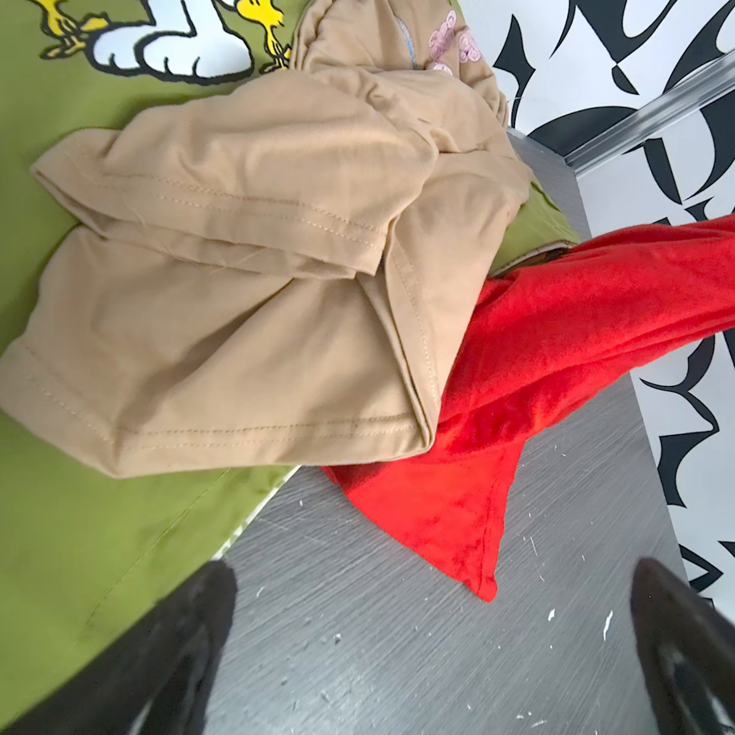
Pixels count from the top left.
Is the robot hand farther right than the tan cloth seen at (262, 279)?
Yes.
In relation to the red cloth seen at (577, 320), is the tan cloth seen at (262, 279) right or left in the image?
Left.
